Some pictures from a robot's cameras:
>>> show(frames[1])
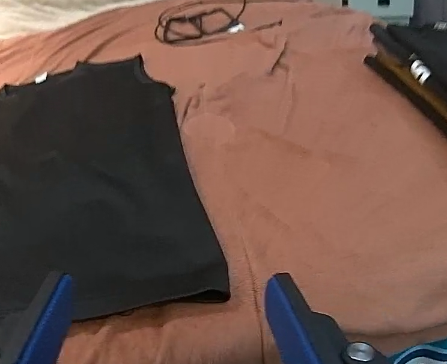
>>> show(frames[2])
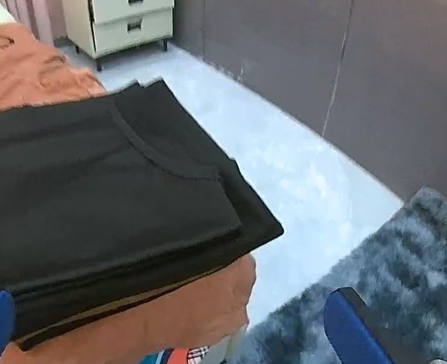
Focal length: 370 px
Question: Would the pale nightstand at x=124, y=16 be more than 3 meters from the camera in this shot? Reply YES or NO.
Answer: NO

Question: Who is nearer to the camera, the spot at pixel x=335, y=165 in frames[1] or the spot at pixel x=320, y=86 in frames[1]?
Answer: spot at pixel x=335, y=165 in frames[1]

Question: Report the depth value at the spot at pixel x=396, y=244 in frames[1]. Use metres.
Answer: 0.291

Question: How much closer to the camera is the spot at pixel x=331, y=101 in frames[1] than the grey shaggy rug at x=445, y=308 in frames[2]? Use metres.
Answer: 0.496

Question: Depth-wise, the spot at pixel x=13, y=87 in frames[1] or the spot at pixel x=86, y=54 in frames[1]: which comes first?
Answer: spot at pixel x=13, y=87 in frames[1]

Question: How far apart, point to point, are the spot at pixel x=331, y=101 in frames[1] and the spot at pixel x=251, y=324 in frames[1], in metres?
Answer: 0.326

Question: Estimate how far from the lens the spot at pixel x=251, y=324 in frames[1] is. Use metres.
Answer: 0.245

